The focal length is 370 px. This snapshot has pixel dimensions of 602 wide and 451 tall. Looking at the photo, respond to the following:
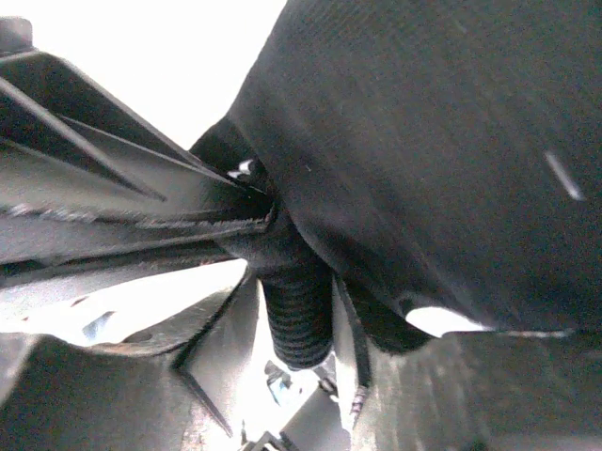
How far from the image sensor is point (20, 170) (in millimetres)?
78

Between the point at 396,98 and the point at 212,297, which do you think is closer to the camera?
the point at 396,98

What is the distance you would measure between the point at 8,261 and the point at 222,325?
47 mm

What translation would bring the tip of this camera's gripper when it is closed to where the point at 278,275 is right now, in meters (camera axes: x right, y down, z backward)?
(-0.005, 0.000, 0.020)

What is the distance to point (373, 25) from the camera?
0.210 ft

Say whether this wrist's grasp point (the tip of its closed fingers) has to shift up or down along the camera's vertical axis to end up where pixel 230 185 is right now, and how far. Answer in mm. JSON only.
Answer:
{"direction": "up", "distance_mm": 31}

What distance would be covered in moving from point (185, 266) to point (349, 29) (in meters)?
0.079

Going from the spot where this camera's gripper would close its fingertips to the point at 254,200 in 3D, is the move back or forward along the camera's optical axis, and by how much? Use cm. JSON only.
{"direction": "back", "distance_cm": 2.8}

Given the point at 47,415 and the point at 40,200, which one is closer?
the point at 47,415

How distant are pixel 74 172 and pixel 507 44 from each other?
91 mm

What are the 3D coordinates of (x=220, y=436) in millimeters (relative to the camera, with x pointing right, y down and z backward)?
(-22, 52, -90)

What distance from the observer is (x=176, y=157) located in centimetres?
11.3

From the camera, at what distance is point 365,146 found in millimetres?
81

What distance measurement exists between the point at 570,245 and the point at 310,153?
0.060 meters

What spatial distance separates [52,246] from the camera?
79 mm

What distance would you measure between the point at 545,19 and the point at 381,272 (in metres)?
0.073

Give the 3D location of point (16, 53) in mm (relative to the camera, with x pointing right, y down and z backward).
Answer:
(-76, -44, -95)

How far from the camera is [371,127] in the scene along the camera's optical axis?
7.7 centimetres

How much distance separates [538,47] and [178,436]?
0.282 feet

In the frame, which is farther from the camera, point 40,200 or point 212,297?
point 212,297

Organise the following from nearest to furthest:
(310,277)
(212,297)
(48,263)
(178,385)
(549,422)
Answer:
1. (549,422)
2. (178,385)
3. (48,263)
4. (212,297)
5. (310,277)

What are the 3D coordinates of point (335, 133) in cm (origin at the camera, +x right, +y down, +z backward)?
(0.6, -2.1, -8.6)

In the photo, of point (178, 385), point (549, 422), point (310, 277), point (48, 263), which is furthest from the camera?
point (310, 277)

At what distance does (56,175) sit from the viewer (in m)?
0.082

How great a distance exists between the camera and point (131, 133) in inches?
4.40

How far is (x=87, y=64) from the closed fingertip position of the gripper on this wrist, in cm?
18.4

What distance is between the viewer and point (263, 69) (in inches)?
3.57
